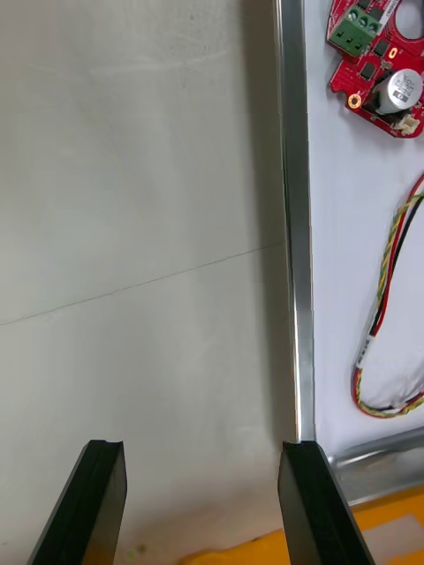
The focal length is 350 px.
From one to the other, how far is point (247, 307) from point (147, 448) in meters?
0.107

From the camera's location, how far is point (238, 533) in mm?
257

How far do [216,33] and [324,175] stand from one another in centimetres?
8.3

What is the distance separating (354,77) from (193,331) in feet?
0.488

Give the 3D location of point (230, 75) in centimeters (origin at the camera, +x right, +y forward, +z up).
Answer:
(1.2, 15.8, 9.4)

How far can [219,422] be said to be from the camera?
21.7 cm

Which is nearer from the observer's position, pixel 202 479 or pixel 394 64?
pixel 394 64

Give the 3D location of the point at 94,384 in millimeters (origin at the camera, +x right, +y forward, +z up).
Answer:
(-61, 193, -57)

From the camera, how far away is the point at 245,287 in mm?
192

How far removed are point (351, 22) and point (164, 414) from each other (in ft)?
0.705

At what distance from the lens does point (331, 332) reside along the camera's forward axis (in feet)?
0.697

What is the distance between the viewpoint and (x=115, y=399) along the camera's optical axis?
0.198 meters

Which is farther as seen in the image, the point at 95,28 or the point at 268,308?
the point at 268,308

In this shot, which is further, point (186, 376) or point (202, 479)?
point (202, 479)

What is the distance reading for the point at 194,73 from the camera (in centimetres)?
15.4

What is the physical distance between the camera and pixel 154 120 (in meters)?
0.156

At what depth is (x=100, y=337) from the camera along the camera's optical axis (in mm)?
185
